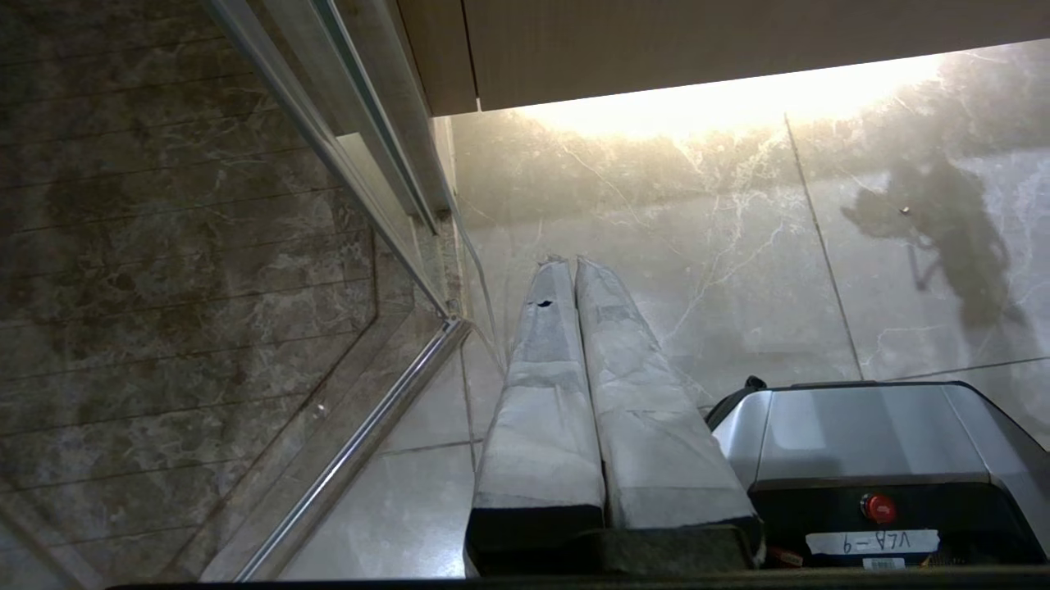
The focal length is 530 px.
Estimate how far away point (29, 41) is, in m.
0.94
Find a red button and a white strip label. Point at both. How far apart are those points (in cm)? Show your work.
Red button: pixel (878, 509), depth ≈ 51.7 cm
White strip label: pixel (872, 541), depth ≈ 51.9 cm
Gap in the image plane ≈ 3.2 cm
Depth gap = 51.9 - 51.7 = 0.2 cm
Total distance = √(gap in the image plane² + depth gap²) = √(3.2² + 0.2²) = 3.2 cm
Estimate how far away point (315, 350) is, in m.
0.79
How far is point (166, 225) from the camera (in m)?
0.84
